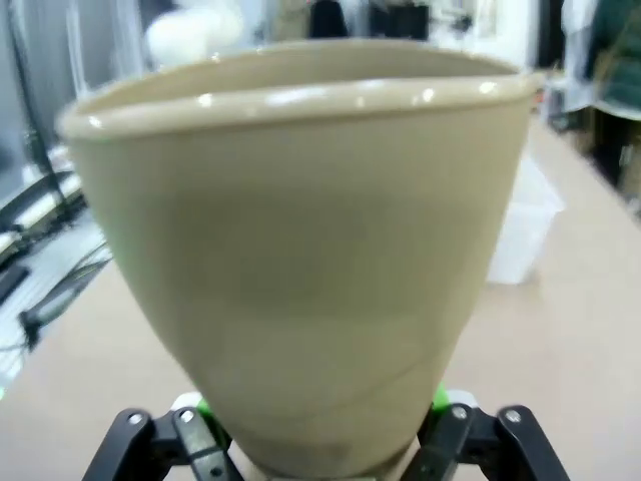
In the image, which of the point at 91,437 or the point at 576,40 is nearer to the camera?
the point at 91,437

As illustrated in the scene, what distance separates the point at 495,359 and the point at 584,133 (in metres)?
2.063

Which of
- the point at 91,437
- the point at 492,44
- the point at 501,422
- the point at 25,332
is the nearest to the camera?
the point at 501,422

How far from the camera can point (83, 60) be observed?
229.4 cm

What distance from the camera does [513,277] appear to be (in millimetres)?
263

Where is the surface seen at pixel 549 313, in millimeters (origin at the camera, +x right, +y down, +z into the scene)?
(171, 48, 238)

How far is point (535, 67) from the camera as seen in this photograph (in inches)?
118.73

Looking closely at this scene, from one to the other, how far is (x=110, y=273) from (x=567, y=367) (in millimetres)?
397

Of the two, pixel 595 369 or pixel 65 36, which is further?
pixel 65 36

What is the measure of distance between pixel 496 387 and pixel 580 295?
0.127m

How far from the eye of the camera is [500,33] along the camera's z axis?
2960 mm

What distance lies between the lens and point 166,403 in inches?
7.96

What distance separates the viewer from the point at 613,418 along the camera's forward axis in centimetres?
15.8

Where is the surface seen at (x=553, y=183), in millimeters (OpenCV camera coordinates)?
(299, -87, 405)

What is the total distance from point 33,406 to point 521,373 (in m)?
0.345

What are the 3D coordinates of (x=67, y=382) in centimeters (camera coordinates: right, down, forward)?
(-19.2, 9.8, 21.1)

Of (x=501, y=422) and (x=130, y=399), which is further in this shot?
(x=130, y=399)

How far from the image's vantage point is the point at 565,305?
24.1 centimetres

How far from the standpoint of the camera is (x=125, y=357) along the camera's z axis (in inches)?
9.16

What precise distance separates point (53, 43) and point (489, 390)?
10.631 feet

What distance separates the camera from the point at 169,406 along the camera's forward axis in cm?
20.0

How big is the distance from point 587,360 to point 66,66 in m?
3.345

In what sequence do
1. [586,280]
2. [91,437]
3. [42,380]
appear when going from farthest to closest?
[586,280], [42,380], [91,437]
